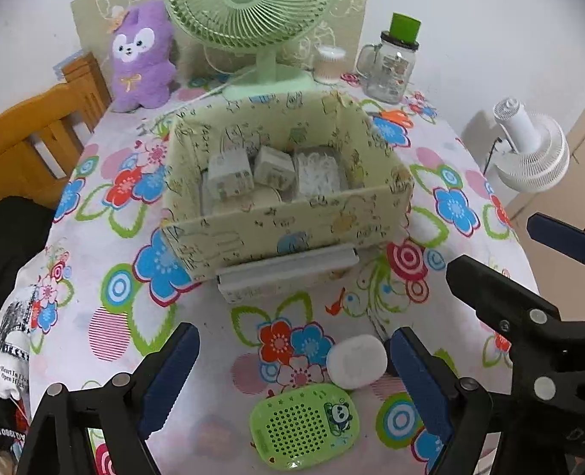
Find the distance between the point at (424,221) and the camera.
Approximately 11.8 inches
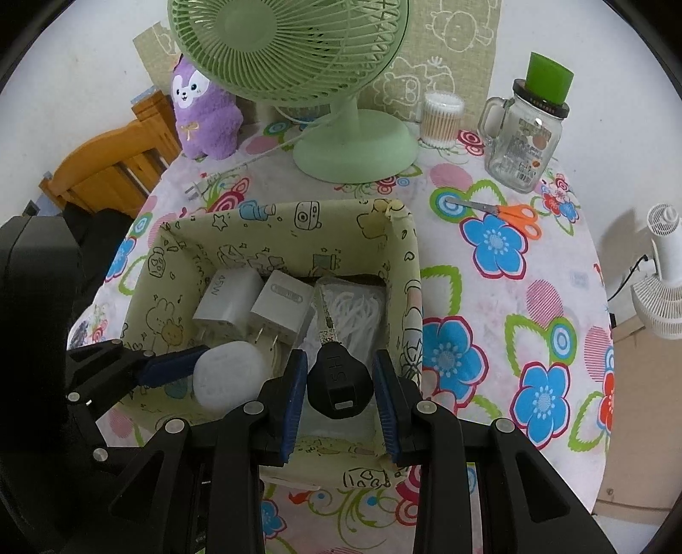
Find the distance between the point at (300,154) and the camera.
Approximately 12.6 inches
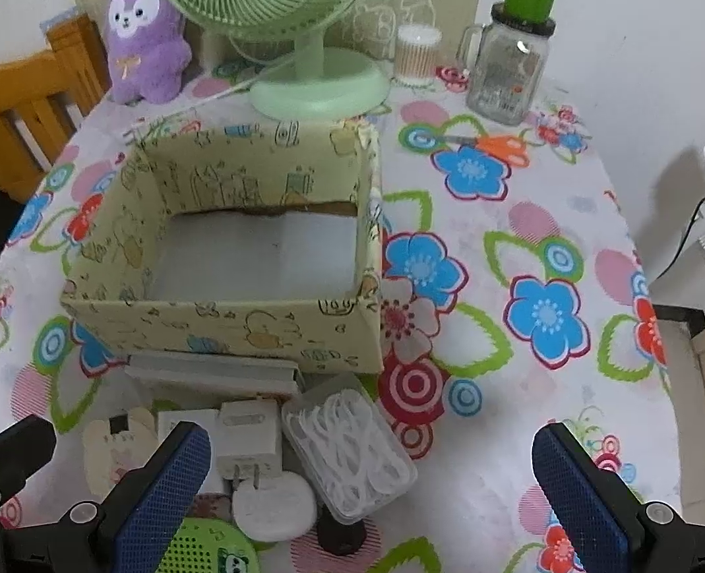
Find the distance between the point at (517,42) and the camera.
Approximately 13.7 inches
